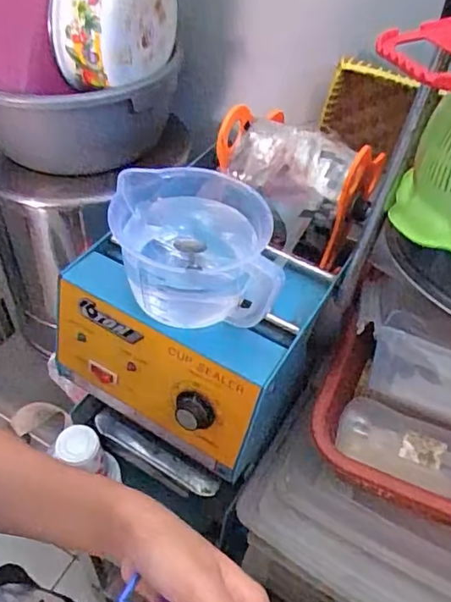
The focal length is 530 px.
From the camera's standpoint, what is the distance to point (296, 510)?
494mm

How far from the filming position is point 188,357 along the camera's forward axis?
42.2 centimetres

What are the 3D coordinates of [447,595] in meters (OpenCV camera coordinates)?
(0.186, 0.248, 0.446)

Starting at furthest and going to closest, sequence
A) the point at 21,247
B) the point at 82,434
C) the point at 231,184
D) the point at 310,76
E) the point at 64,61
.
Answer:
the point at 310,76 > the point at 21,247 > the point at 64,61 > the point at 82,434 > the point at 231,184

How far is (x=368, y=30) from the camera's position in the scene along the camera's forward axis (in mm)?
719

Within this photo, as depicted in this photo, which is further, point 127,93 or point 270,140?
point 127,93

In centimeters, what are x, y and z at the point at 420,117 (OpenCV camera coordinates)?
(14.3, -13.4, 39.1)

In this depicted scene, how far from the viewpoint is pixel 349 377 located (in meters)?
0.51

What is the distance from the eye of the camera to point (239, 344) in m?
0.42

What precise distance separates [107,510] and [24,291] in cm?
63.0

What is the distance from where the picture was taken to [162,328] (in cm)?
42.3

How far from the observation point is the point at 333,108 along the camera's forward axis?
0.70 metres

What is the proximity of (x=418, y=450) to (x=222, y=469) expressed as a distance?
0.17 m

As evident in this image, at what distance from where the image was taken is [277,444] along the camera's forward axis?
52.1 cm

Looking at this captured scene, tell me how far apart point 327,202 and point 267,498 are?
0.29 metres

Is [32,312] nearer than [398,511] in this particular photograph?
No

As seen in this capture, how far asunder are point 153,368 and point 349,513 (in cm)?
22.6

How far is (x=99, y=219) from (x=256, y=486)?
0.41 metres

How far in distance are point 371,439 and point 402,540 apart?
0.10 m

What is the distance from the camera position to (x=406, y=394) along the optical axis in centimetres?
46.8

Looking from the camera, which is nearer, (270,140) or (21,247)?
(270,140)

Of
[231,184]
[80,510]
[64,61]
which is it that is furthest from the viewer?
[64,61]

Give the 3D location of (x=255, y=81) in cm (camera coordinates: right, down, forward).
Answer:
(5.2, -37.4, 90.7)
